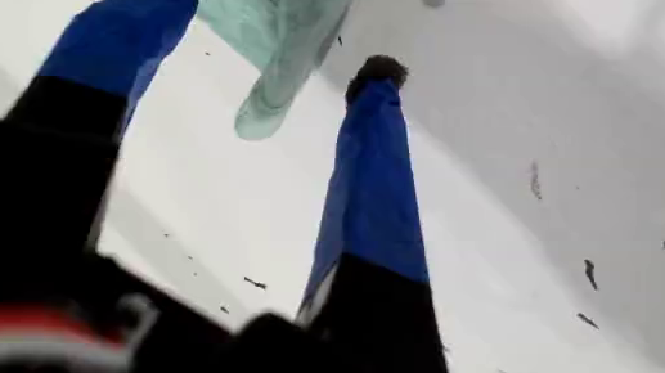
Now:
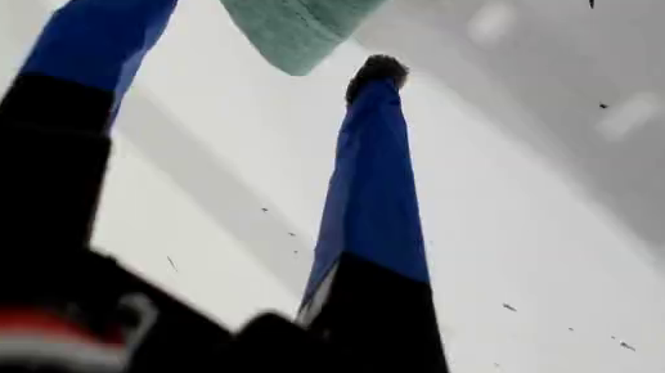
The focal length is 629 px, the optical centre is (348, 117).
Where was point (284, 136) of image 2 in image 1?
[181, 169]
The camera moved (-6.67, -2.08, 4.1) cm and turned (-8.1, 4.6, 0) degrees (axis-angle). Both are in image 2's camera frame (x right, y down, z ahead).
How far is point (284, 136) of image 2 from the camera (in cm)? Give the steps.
In image 1: (181, 169)
Lens distortion: small
With the camera's turn undone = (181, 169) rotated by (8.1, -4.6, 0) degrees = (126, 80)
Parallax in x = 126 - 284 = -158 px
Pixels from centre = 126 - 348 = -222 px
Depth = (focal length * move right - pixels from centre * move ahead) / parallax = (629 * (-6.67) - (-222) * 4.1) / (-158) = (-4195.43 - (-910.2)) / (-158) = -3285.23 / (-158) = 20.8 cm
